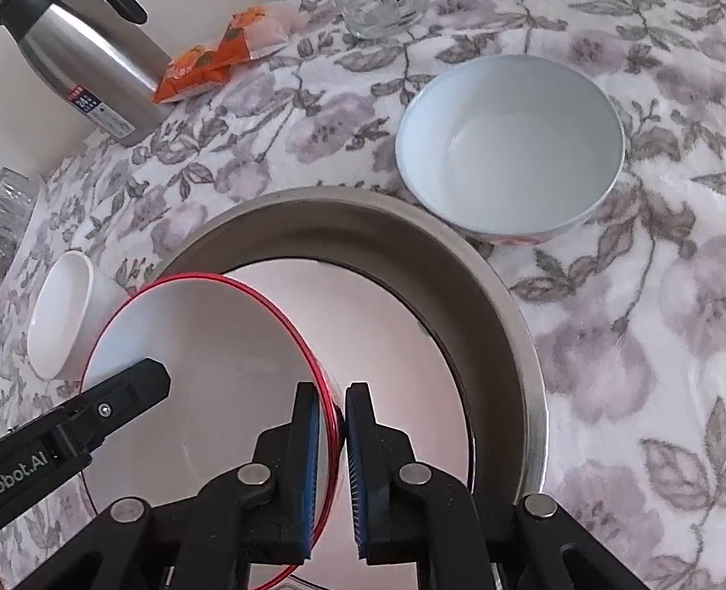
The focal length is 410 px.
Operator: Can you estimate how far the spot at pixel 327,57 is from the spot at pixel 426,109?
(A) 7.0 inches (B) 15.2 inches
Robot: (A)
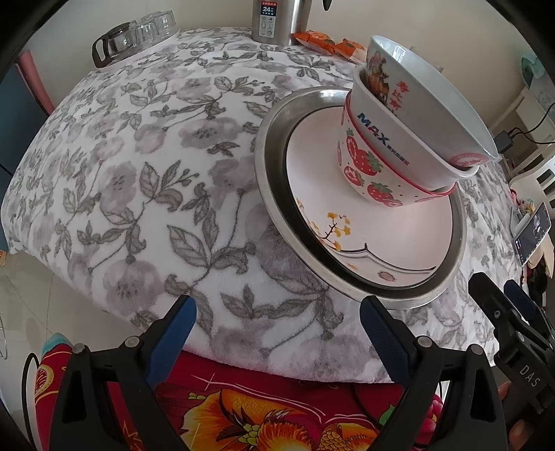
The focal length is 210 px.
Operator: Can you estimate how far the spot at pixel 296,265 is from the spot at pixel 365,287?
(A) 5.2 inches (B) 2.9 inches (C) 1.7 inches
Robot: (B)
